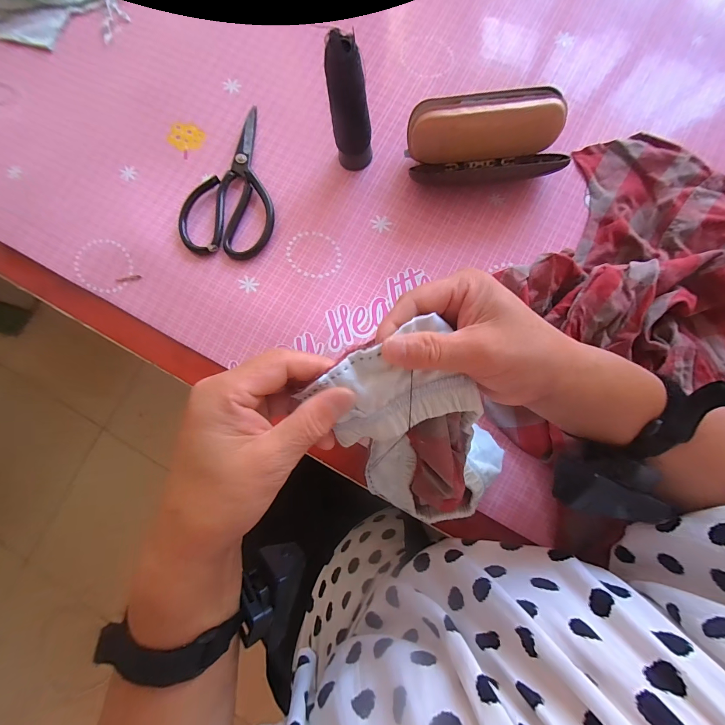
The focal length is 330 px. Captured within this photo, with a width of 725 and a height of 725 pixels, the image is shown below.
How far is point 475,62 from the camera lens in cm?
38.7

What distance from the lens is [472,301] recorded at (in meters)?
0.189

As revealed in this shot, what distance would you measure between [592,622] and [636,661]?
0.027 m

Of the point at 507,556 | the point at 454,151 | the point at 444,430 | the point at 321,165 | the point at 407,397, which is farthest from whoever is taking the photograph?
the point at 321,165

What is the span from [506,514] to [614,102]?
0.465 meters

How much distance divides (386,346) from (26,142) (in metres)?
0.589

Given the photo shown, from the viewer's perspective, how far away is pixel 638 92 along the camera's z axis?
1.209 ft

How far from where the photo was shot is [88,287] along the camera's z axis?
38.9cm

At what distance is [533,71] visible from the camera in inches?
14.92

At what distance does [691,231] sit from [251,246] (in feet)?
1.503

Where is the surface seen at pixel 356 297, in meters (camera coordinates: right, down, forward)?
(-0.007, -0.071, 0.358)

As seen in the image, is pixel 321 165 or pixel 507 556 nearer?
pixel 507 556

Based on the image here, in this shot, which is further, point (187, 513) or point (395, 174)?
point (395, 174)

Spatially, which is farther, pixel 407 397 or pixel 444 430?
pixel 444 430

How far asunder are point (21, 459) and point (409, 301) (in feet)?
5.768

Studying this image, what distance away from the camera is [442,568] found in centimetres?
27.8

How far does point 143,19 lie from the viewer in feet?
1.439

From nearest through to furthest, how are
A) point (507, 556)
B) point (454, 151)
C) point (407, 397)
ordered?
point (407, 397), point (507, 556), point (454, 151)

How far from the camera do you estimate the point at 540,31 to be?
38.5 centimetres

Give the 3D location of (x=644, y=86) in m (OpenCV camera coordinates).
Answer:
(0.317, -0.310, 0.369)

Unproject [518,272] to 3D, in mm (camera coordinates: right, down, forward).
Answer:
(143, -83, 301)

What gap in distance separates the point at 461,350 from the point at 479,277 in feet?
0.163

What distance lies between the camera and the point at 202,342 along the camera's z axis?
36.5cm
